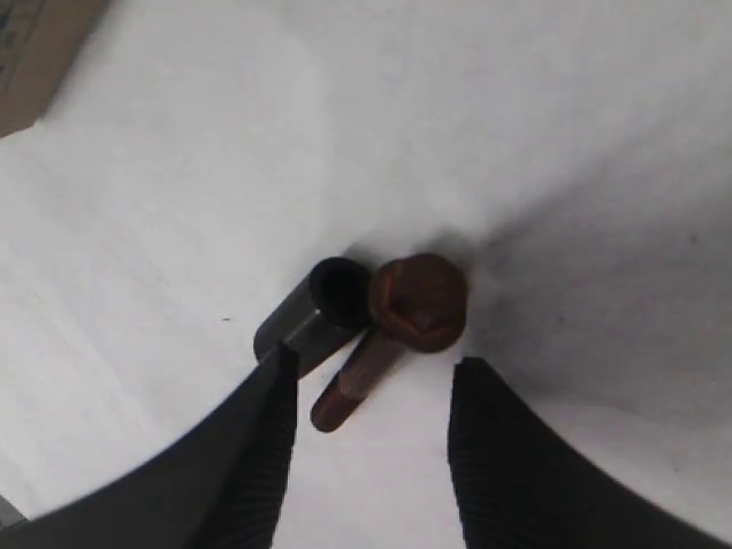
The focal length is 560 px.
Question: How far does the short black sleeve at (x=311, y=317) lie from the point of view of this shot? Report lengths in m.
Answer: about 0.122 m

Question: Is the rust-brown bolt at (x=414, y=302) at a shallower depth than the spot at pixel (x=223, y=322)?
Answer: yes

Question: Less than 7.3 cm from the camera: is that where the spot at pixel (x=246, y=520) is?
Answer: no

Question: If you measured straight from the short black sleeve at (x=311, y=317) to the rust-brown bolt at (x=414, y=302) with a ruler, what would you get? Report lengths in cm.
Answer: about 2.8 cm

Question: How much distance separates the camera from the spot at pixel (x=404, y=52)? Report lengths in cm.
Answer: about 9.5 cm

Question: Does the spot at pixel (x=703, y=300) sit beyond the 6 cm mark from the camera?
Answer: yes

